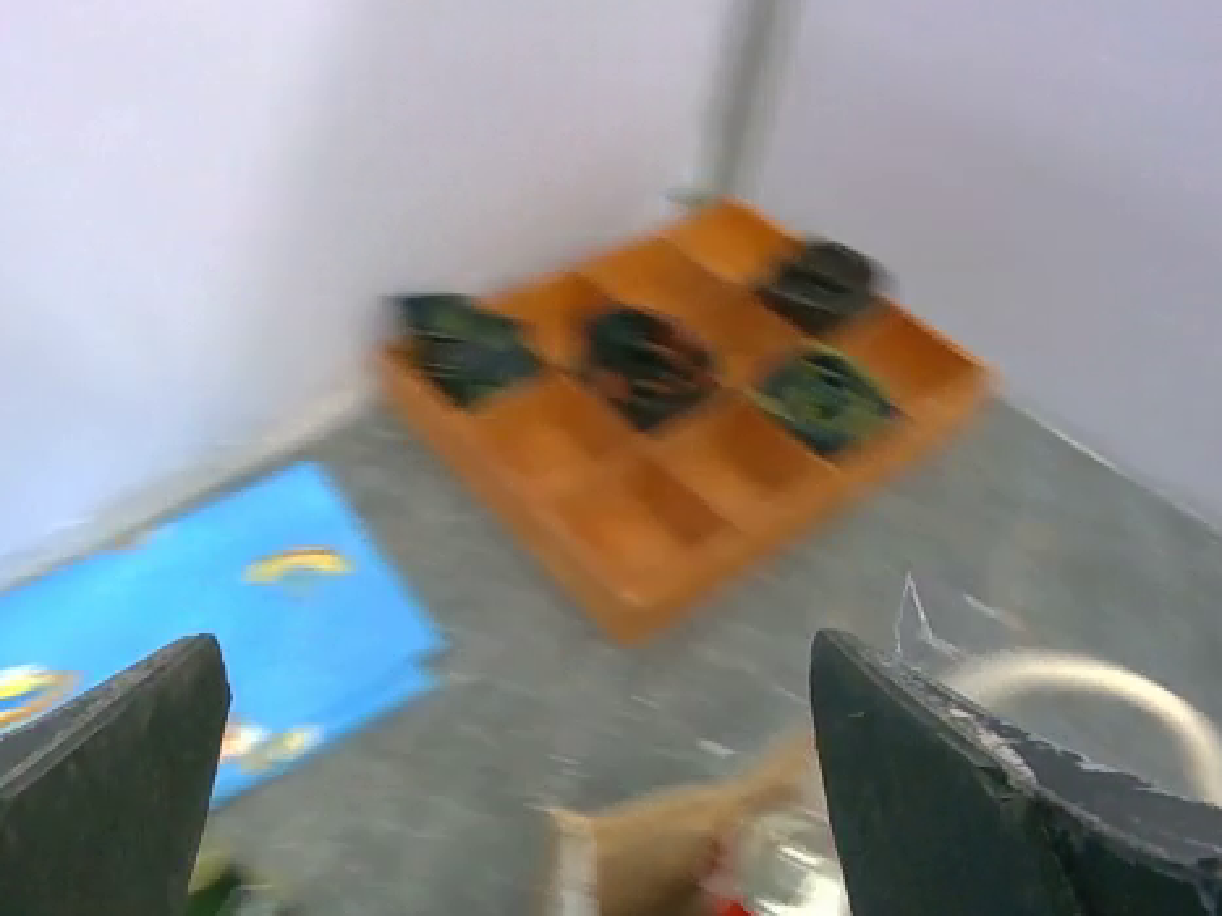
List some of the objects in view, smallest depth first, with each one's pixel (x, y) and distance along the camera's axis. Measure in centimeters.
- orange compartment tray: [637, 529], 65.5 cm
- dark green packet: [469, 352], 66.6 cm
- dark green packet: [822, 396], 66.9 cm
- dark green packet: [642, 362], 67.7 cm
- dark green packet: [828, 283], 72.9 cm

